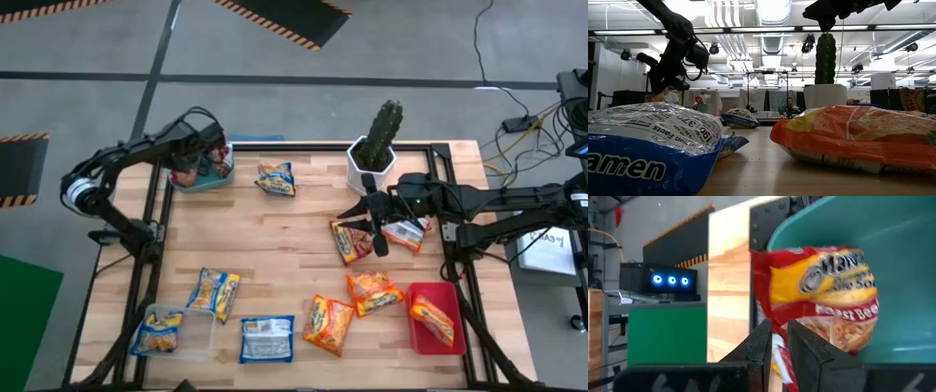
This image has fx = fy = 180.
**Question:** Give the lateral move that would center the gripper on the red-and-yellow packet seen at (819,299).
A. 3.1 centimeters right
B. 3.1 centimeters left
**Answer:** A

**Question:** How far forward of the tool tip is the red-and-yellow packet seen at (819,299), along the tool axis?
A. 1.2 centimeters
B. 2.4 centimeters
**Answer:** B

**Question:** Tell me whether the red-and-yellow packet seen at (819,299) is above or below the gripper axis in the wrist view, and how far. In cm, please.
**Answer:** 0.9 centimeters up.

